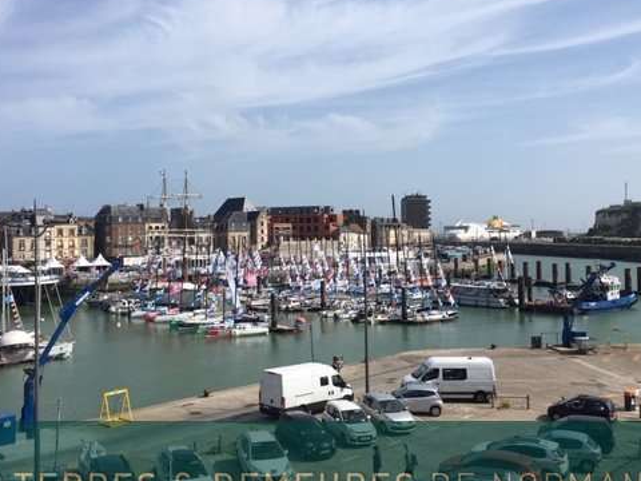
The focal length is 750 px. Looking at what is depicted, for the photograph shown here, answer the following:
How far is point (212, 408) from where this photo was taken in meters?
16.0

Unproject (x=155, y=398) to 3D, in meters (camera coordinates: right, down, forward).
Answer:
(-5.17, 4.96, 23.48)

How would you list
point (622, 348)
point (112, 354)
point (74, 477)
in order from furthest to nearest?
point (112, 354), point (622, 348), point (74, 477)

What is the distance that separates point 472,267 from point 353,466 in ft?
228

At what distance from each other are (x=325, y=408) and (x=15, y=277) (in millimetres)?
44560

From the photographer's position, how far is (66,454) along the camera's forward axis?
12097mm

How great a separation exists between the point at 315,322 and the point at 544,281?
3065 cm

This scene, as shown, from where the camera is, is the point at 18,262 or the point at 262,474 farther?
the point at 18,262

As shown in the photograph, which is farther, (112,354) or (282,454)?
(112,354)

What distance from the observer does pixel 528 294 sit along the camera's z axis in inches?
2011

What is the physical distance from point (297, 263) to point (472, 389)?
2059 inches

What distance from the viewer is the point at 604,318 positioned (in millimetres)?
44428

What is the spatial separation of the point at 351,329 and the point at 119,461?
3113 cm

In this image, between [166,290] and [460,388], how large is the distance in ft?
128

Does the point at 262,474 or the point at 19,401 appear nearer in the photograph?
the point at 262,474

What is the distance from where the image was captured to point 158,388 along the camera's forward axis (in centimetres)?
2541

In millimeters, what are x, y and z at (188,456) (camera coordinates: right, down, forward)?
(-1797, 2944, 10264)

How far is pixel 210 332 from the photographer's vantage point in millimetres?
38520

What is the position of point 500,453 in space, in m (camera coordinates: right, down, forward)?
(2.41, 2.86, 10.16)

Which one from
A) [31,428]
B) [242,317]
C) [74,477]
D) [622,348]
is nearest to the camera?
[74,477]

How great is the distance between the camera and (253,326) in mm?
38727

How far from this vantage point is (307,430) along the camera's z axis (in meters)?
11.7

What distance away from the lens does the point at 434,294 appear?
165ft
